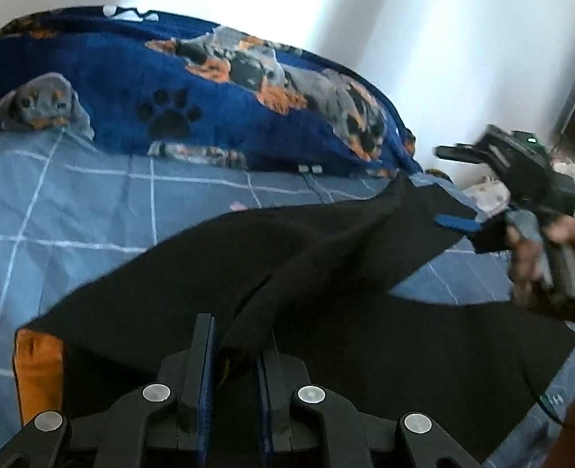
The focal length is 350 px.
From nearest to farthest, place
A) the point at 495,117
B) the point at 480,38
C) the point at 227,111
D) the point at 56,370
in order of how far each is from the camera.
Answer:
the point at 56,370 < the point at 227,111 < the point at 480,38 < the point at 495,117

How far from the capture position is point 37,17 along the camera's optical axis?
0.337 meters

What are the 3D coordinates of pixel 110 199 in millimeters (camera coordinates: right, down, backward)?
(-174, -35, -315)

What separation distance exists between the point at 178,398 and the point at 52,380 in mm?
139

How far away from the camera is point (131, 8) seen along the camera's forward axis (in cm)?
41.7

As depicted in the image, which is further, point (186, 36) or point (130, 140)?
point (186, 36)

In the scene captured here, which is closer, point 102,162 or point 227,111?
point 102,162

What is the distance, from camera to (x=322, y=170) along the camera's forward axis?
0.547 m

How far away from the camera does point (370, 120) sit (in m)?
0.572

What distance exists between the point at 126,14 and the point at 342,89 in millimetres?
366

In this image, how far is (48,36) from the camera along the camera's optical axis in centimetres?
33.9

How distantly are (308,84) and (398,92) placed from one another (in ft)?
1.193

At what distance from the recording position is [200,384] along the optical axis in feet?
0.253

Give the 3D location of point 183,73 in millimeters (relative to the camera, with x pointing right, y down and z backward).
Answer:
(-125, -202, -392)

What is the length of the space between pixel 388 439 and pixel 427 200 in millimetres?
664

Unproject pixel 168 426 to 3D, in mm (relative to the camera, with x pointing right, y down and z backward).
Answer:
(-25, 43, -66)

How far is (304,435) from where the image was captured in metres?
0.068

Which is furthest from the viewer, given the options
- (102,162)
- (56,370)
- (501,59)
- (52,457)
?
(501,59)

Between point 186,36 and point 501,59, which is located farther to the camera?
point 501,59

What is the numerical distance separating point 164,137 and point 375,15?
0.520 meters

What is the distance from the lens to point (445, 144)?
956mm

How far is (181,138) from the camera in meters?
0.403

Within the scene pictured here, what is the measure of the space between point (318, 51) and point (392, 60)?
0.646 ft
